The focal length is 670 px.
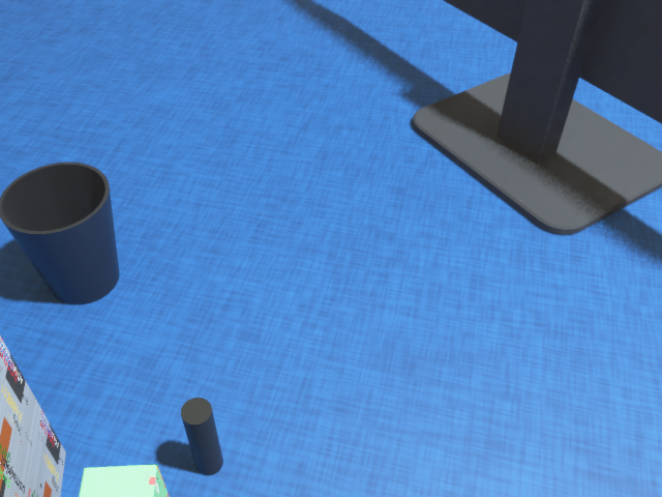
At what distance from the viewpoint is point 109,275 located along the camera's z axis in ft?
1.76

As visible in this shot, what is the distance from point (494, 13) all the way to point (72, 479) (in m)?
0.55

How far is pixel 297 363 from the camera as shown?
0.50m

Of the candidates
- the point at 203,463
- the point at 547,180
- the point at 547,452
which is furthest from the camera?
the point at 547,180

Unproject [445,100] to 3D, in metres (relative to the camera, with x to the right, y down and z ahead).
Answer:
(0.123, -0.160, 0.734)

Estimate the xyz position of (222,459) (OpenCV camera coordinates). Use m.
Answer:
(-0.072, 0.141, 0.446)

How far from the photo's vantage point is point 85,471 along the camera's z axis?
13.58 inches

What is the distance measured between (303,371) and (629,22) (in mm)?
376

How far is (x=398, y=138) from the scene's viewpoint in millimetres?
703

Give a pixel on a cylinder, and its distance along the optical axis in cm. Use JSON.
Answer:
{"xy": [202, 435], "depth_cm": 40.3}

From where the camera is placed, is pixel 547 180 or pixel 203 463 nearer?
pixel 203 463

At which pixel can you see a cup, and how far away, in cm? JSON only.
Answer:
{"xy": [72, 249], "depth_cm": 48.7}

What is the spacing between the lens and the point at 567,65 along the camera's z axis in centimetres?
58.4

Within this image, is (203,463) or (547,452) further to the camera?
(547,452)

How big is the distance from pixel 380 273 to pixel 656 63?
0.27m

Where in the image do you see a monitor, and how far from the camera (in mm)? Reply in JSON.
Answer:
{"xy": [593, 151], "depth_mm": 672}

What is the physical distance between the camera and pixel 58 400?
1.569 ft

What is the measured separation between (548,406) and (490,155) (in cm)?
27.4

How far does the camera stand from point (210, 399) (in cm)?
48.1

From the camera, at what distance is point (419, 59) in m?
0.81
